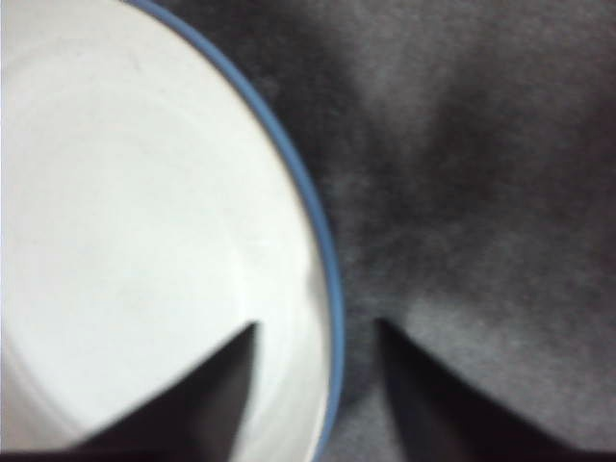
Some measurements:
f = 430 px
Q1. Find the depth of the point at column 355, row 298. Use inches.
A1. 5.5

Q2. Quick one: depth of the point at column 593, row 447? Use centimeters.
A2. 12.1

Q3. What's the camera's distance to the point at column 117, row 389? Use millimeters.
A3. 189

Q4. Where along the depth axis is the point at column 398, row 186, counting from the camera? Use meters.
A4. 0.124

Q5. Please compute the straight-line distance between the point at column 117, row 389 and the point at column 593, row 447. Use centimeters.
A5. 17.7

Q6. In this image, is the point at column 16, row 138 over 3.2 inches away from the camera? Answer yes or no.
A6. yes

